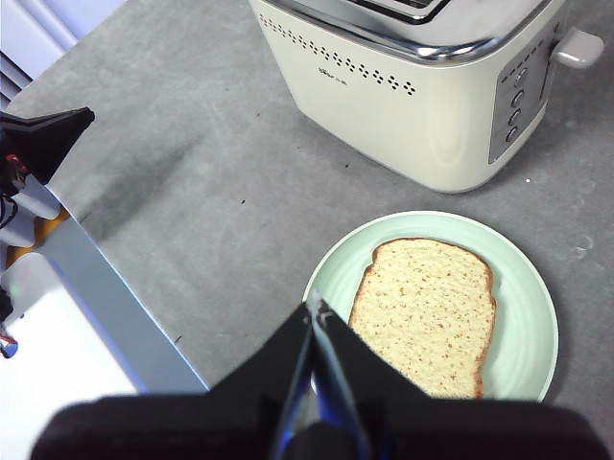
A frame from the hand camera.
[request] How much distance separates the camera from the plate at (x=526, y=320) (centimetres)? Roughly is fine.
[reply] 34
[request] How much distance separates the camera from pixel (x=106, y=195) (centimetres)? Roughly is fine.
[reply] 55
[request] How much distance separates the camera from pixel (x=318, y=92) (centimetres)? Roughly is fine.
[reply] 41
